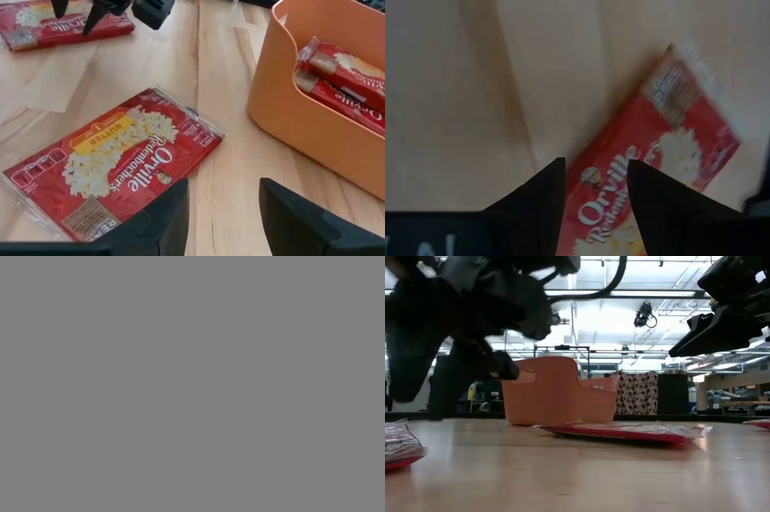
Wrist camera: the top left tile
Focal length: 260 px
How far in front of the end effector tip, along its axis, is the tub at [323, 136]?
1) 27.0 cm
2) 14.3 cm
2

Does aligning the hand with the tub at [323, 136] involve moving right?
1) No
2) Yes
2

